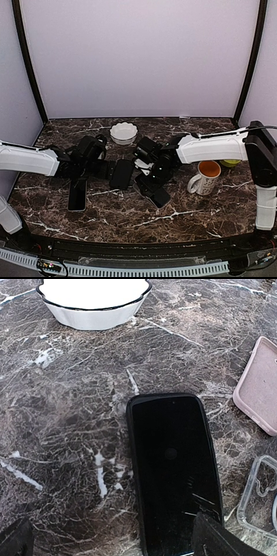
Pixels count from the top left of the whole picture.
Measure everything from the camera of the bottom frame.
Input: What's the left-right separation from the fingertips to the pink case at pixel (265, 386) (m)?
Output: 0.195 right
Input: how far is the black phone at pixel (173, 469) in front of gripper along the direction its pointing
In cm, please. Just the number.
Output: 7.1
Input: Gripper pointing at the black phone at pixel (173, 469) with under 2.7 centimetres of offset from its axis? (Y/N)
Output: N.
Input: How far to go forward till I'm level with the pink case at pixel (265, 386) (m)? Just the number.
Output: 0.143
